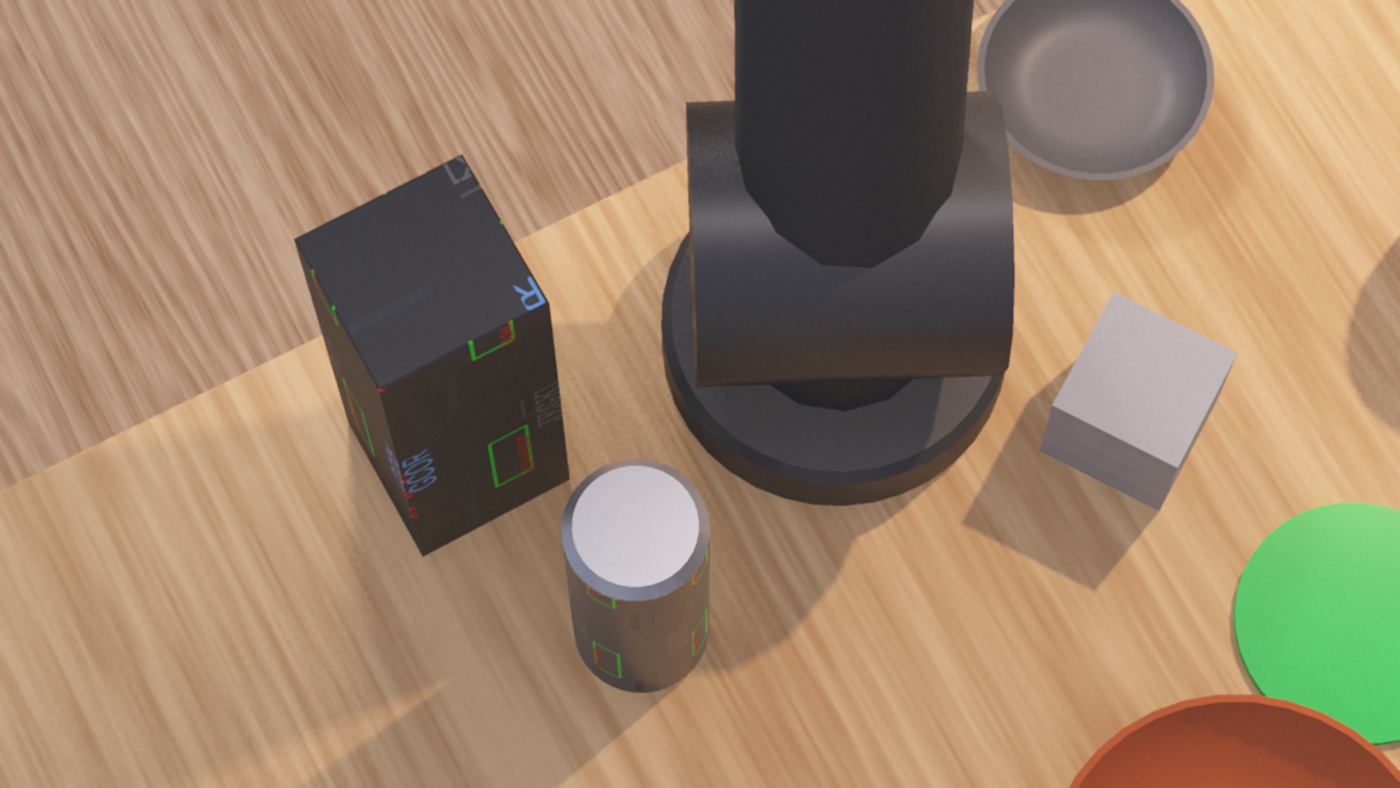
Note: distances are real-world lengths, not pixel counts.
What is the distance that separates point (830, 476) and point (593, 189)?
84.9cm

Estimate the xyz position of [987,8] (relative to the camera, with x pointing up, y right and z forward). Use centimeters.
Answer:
(25.0, 18.6, 216.8)

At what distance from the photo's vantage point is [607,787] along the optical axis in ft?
4.23

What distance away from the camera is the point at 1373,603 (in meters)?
1.31

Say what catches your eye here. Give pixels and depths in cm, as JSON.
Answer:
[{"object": "cube", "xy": [1136, 401], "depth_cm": 128.8}, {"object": "can", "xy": [638, 574], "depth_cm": 118.0}]

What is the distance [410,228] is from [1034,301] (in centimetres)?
30.9

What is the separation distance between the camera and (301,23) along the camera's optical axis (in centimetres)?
216.4

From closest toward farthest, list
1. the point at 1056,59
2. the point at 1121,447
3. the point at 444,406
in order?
the point at 444,406 → the point at 1121,447 → the point at 1056,59

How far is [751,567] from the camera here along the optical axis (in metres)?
1.32

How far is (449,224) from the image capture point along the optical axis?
1.16m

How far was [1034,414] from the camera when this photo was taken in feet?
4.41

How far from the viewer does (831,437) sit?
130.2cm

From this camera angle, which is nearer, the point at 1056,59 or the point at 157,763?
the point at 157,763

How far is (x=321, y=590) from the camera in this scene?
131.7 cm

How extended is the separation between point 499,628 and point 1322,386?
34.5 cm

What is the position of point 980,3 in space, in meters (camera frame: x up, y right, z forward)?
(0.253, 0.182, 2.169)

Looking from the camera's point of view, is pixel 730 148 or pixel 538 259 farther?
pixel 538 259

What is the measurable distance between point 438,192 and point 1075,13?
350 mm
